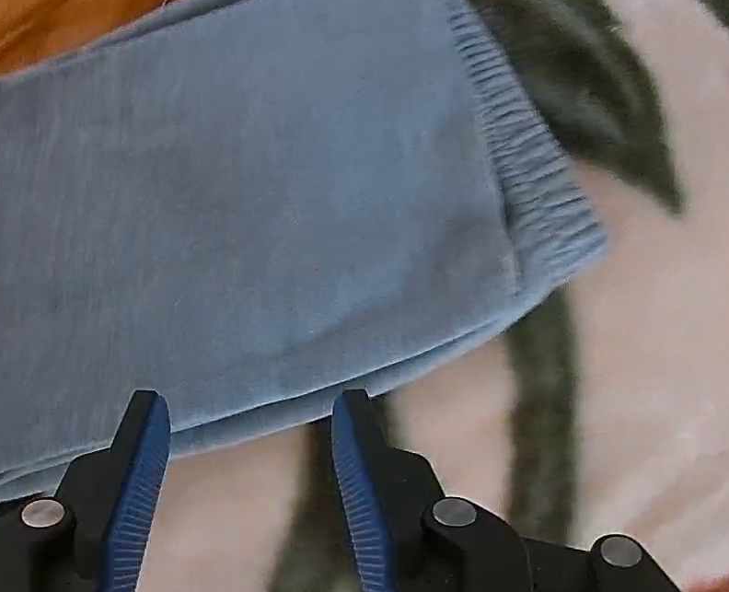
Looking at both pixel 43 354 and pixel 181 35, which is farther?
pixel 181 35

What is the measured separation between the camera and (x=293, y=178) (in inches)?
7.38

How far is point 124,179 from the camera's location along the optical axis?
0.196 meters

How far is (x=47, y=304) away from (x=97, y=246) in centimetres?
2.8

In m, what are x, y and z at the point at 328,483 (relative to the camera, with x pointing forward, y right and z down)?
(0.188, -0.011, 0.065)

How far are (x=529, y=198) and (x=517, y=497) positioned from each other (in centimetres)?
10.3

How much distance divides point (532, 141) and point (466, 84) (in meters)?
0.029

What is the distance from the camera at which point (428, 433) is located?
0.622ft

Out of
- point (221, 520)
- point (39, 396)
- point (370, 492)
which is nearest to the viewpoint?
point (370, 492)

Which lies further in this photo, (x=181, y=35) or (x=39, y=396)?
(x=181, y=35)

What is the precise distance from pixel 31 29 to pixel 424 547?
0.319m

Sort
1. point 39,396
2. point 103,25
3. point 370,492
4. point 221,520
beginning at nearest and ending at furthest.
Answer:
point 370,492 < point 39,396 < point 221,520 < point 103,25

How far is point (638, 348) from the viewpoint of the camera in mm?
193

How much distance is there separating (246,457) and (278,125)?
11.7cm

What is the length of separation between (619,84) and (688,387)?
0.401 feet

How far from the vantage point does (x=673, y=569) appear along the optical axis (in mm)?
187

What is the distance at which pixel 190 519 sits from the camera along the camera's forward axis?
187 millimetres

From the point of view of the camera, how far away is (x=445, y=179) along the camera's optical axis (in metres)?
0.177

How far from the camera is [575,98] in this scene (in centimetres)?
20.8

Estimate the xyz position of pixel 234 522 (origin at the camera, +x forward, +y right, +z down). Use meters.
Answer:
(0.188, -0.044, 0.081)

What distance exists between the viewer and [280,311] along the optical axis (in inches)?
7.02

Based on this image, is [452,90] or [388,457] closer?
[388,457]

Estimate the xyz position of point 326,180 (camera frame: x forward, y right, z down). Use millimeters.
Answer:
(185, -12, -38)
